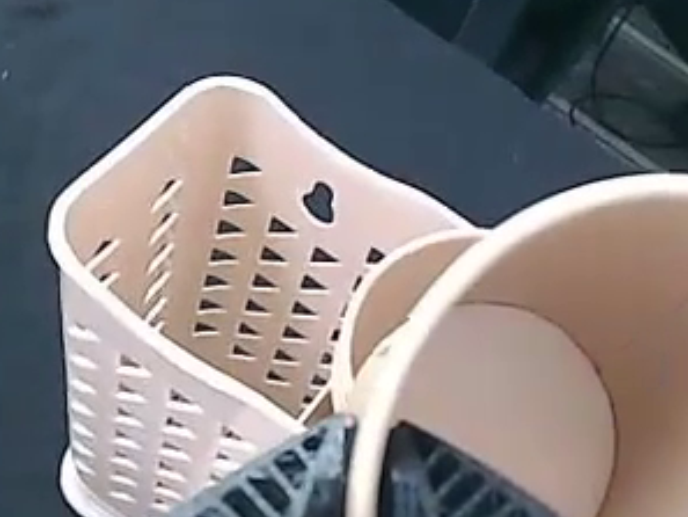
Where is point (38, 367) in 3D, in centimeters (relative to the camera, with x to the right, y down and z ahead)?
(-10.7, 3.9, 38.3)

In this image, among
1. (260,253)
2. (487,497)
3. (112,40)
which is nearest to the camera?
(487,497)

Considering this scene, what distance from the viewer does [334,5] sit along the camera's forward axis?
496 mm

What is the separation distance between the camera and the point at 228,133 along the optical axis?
11.98 inches

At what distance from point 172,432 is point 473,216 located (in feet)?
0.691

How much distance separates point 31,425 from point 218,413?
14.0 cm

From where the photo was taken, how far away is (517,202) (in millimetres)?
462

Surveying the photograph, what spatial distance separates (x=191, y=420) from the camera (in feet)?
0.881

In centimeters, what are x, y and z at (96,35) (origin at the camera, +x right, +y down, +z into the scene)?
(-10.4, -9.4, 45.8)

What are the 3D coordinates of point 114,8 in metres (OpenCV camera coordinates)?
(-0.099, -0.108, 0.469)

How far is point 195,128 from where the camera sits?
11.62 inches

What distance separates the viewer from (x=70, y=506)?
1.189 ft

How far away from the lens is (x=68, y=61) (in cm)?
44.9

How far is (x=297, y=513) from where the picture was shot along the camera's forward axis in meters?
0.112

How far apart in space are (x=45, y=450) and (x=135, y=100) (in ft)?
0.499

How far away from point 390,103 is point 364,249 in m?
0.175

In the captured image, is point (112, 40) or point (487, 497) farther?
point (112, 40)

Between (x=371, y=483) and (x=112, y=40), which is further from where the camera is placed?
(x=112, y=40)

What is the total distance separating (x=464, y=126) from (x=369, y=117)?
1.76 inches

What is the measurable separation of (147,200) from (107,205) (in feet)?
0.062

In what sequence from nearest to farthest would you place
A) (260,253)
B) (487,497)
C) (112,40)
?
1. (487,497)
2. (260,253)
3. (112,40)

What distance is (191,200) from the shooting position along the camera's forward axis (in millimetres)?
315
